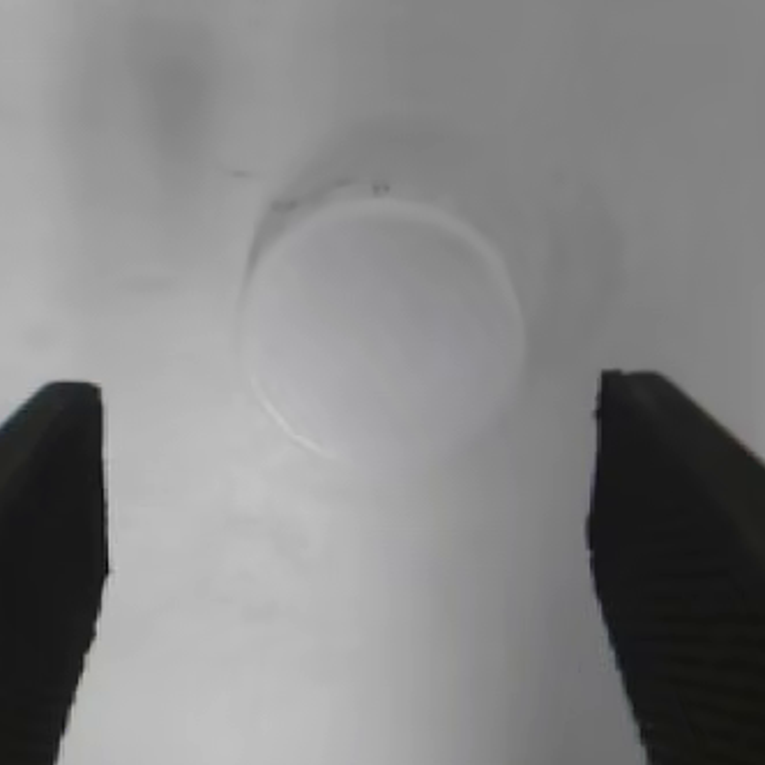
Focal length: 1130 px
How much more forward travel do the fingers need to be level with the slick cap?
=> 1.6 in.
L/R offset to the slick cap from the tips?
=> Right: 0.2 in.
